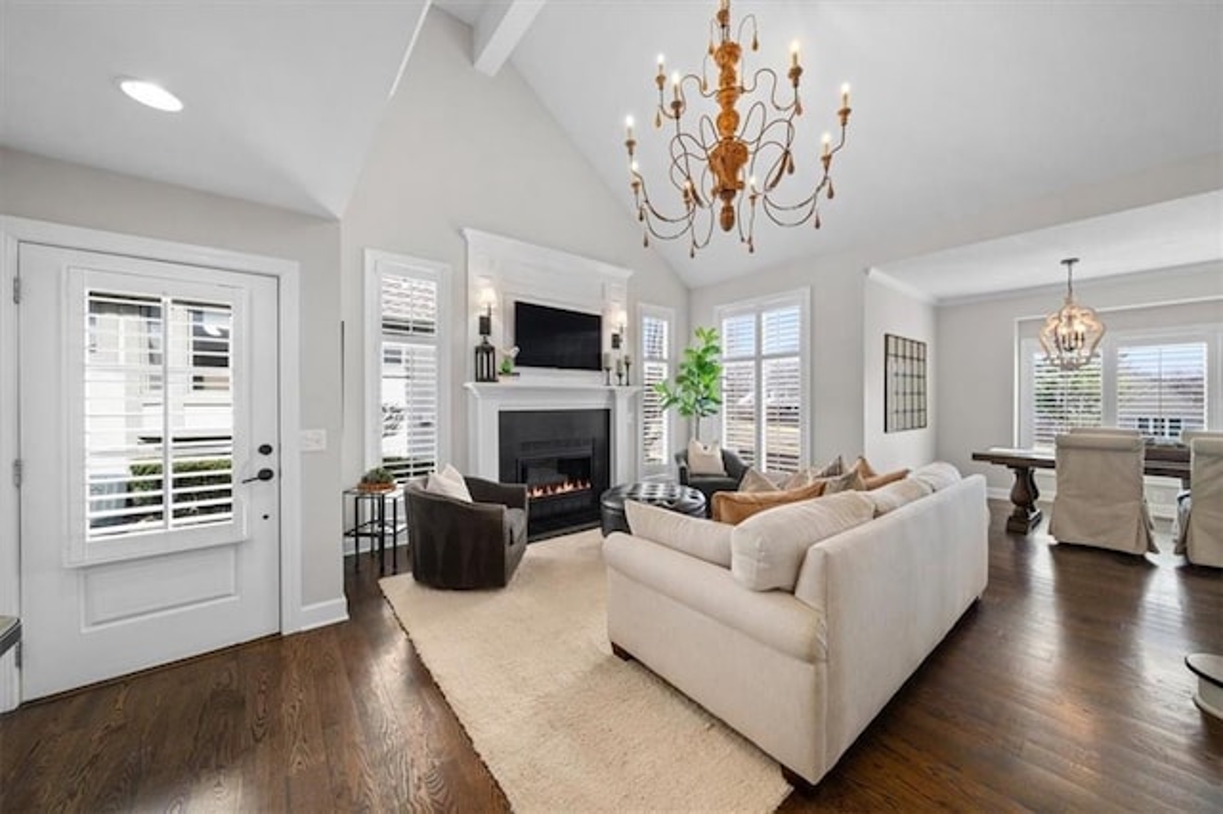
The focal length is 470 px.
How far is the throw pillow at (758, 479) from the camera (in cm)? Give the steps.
Opposite edges: (738, 487), (779, 487)
Actual span ≈ 25.3 cm
Apparent span = 779 − 738 = 41 px
Depth = focal length × actual span / apparent span = 470 × 25.3 / 41 = 290.0 cm
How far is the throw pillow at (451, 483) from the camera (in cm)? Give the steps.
Opposite edges: (424, 485), (471, 496)
Actual span ≈ 35.5 cm
Apparent span = √((471 − 424)² + (496 − 485)²) = 48 px
Depth = focal length × actual span / apparent span = 470 × 35.5 / 48 = 347.6 cm
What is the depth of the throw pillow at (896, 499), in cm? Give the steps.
Opposite edges: (874, 507), (929, 484)
Actual span ≈ 29.5 cm
Apparent span = √((929 − 874)² + (507 − 484)²) = 60 px
Depth = focal length × actual span / apparent span = 470 × 29.5 / 60 = 231.1 cm
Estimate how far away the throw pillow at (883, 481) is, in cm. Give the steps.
Opposite edges: (862, 485), (910, 472)
Actual span ≈ 28.5 cm
Apparent span = √((910 − 862)² + (485 − 472)²) = 50 px
Depth = focal length × actual span / apparent span = 470 × 28.5 / 50 = 267.9 cm
